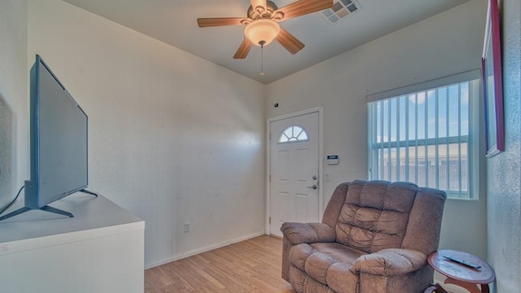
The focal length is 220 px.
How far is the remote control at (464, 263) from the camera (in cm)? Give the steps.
Edges: (442, 255), (480, 268)
Actual size across the line of sight ≈ 24.9 cm
Size in pixels = √((480 - 442)² + (268 - 255)²) = 40 px
Distance from the camera = focal length × actual size / size in pixels = 220 × 24.9 / 40 = 136.9 cm
